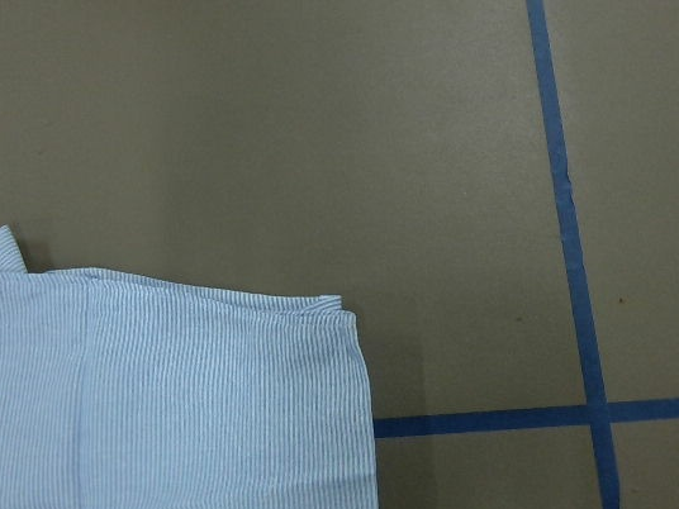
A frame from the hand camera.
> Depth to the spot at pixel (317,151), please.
35.6cm.
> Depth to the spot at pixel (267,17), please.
38.6cm.
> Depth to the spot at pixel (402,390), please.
31.4cm.
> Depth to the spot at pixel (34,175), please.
38.6cm.
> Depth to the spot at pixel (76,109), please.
39.3cm.
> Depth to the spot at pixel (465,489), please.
29.7cm.
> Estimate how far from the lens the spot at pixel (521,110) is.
34.1cm.
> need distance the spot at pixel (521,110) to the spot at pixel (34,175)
30.8cm.
